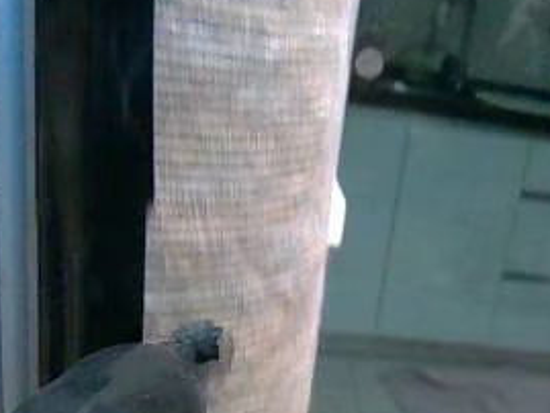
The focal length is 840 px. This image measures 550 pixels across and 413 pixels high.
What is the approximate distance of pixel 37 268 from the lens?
104 millimetres

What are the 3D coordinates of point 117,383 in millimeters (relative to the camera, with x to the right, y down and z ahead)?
(-16, 18, 84)

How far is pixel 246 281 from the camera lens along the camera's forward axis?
11.3 cm

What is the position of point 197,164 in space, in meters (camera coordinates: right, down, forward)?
(-0.010, -0.005, 0.108)

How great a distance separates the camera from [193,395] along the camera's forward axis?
0.095 metres

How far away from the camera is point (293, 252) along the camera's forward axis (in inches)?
4.65

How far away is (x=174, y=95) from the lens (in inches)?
4.15

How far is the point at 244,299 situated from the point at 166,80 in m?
0.031

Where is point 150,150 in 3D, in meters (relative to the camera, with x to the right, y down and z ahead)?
(-0.014, -0.006, 0.099)

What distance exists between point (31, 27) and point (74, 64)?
0.011 m

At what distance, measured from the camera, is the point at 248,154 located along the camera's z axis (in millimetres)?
109

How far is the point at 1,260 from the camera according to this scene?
111 mm

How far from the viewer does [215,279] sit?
11.2cm

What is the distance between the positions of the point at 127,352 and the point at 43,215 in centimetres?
1.9

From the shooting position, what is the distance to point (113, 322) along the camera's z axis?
4.02 inches
